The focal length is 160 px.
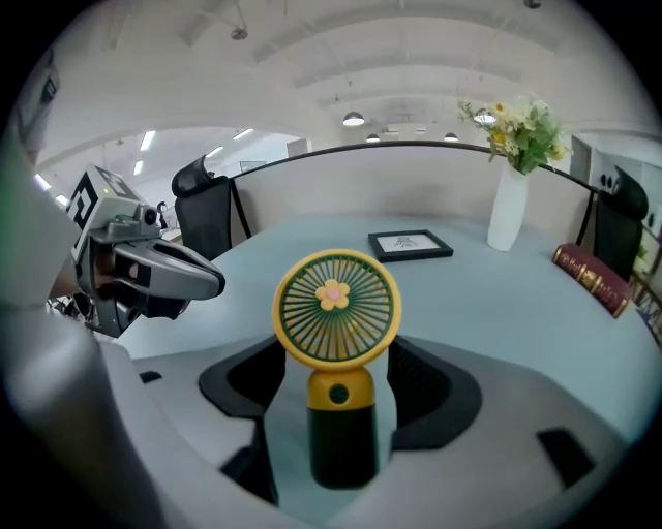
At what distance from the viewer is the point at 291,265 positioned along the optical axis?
299 millimetres

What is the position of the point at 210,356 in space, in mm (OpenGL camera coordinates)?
(-146, -115, -135)

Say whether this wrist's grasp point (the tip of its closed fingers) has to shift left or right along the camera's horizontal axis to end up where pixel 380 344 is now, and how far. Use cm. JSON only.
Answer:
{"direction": "right", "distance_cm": 2.9}

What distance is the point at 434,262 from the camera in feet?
0.83

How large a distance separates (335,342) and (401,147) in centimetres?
58.5

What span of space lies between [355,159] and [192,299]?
0.59m

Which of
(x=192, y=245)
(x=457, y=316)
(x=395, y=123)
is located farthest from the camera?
(x=395, y=123)

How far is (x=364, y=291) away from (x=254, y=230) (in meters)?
0.95

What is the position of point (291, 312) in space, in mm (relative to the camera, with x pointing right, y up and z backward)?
(-25, -30, -84)

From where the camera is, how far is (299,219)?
59.8 centimetres

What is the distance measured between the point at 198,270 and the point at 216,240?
30.93 inches

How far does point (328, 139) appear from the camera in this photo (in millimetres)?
4485

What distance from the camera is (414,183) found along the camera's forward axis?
0.47 m

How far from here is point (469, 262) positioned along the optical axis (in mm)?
237

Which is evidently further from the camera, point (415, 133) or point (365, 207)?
point (415, 133)

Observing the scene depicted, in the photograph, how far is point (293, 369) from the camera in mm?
128

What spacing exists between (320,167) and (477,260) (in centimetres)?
58.4

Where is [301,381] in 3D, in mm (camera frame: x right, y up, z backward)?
(-31, -111, -117)

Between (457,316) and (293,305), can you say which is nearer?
(293,305)

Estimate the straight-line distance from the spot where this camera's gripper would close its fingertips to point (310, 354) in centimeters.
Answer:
3.9

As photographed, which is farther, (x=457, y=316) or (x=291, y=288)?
(x=457, y=316)

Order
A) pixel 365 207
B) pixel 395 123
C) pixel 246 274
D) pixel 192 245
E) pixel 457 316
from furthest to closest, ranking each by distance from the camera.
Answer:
pixel 395 123 > pixel 192 245 > pixel 365 207 > pixel 246 274 > pixel 457 316

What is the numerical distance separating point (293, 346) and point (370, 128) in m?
6.18

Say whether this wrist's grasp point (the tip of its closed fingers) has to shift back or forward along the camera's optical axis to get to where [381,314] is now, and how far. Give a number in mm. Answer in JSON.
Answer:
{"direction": "back", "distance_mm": 28}

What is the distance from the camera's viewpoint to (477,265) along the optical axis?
0.748 ft

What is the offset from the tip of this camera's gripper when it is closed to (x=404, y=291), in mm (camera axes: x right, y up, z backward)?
(103, 7, -97)

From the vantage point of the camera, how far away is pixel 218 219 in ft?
2.18
